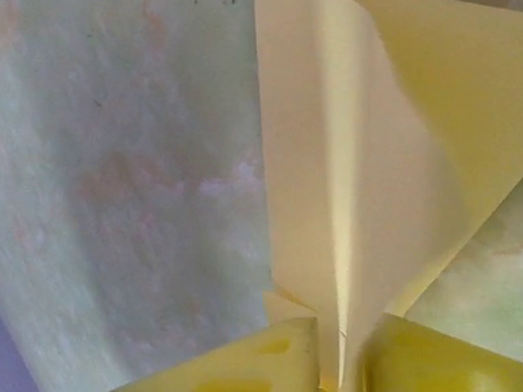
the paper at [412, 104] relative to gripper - 1.5 centimeters right, 3.2 centimeters up and 3.2 centimeters forward.
